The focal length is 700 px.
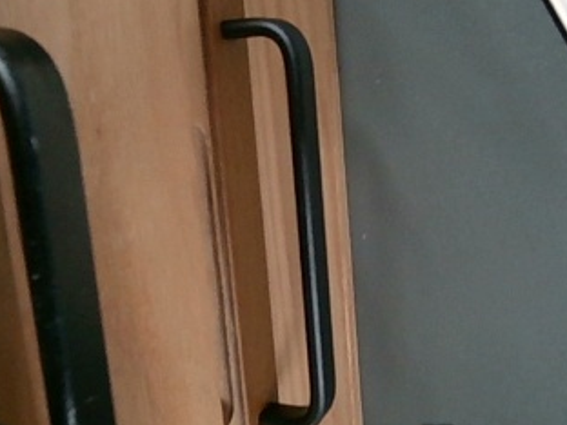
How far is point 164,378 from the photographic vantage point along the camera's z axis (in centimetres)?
22.8

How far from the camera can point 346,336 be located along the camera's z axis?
406mm

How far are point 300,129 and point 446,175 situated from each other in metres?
0.141

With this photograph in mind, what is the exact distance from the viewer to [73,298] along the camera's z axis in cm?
13.2

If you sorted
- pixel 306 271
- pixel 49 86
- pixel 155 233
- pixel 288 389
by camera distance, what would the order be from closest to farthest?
pixel 49 86, pixel 155 233, pixel 306 271, pixel 288 389

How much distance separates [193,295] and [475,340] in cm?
20.8

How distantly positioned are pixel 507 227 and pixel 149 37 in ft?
0.756

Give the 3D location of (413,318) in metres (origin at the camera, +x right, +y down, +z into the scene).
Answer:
(0.074, 0.061, 0.409)

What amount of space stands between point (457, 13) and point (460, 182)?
88 mm

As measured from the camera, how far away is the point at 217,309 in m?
0.269

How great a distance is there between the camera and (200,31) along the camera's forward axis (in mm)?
252

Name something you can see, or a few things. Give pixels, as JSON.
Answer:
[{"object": "thin black wire handle", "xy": [53, 306]}]

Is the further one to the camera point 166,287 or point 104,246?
point 166,287

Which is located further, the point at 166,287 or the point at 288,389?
the point at 288,389

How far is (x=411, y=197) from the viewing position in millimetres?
392

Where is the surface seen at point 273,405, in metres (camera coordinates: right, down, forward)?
(-0.005, 0.083, 0.304)

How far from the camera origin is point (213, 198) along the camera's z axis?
0.859ft

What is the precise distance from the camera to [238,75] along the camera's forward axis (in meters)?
0.277
